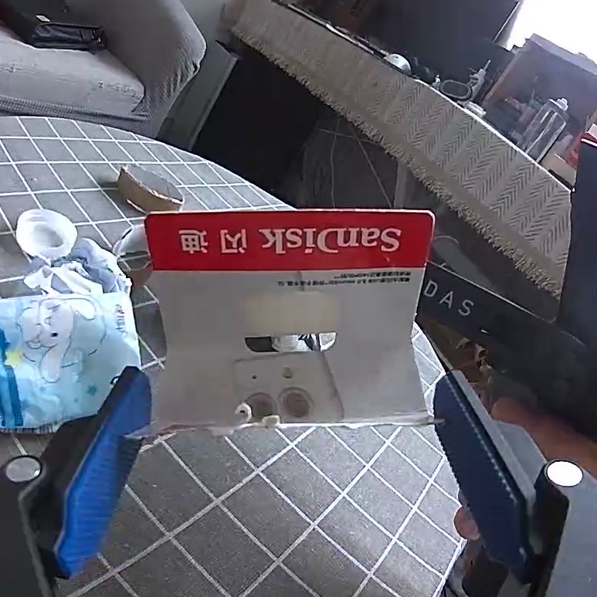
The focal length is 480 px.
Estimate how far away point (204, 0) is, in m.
1.57
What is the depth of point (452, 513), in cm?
26.1
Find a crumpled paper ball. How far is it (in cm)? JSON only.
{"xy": [79, 274], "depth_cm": 22.2}
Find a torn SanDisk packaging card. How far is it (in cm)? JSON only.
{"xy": [288, 305], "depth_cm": 12.7}
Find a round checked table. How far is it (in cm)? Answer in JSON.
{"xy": [296, 529], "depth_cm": 20.4}
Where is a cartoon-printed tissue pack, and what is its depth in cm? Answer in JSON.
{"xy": [56, 359], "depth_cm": 18.1}
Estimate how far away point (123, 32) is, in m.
1.18
